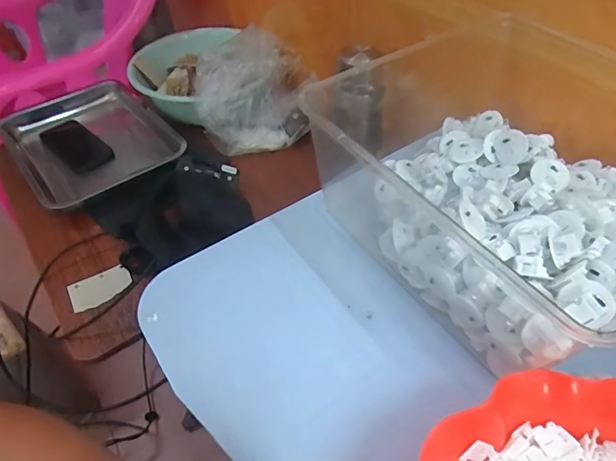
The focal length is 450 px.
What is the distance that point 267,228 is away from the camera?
1.579 feet

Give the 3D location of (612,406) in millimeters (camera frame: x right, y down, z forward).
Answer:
(207, 120, 304)

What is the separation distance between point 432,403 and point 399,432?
0.036 meters

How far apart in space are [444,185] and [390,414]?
0.216m

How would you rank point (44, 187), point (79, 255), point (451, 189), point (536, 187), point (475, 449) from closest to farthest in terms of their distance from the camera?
point (475, 449) → point (536, 187) → point (451, 189) → point (79, 255) → point (44, 187)

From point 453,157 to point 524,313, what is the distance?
199mm

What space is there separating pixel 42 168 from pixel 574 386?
895 mm

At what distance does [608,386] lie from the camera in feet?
0.997

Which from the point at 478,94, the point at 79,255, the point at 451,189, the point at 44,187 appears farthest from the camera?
the point at 44,187

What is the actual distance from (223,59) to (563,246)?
67.7 centimetres

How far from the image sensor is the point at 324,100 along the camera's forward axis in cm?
66.5

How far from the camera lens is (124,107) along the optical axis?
932 mm

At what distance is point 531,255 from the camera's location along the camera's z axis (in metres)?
0.329

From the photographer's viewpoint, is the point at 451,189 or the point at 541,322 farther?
the point at 451,189

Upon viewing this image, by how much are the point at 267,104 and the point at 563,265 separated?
2.116ft

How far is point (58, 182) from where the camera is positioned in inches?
32.65

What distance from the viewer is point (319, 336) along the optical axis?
15.94 inches

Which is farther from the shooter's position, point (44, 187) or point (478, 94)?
point (44, 187)

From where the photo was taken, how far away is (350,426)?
0.352m

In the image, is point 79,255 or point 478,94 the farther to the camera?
point 79,255

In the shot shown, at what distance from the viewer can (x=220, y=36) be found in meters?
0.936

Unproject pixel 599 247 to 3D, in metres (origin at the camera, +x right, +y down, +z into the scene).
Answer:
(0.213, 0.012, 0.327)

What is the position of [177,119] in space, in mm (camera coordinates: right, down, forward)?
(-256, -218, 876)
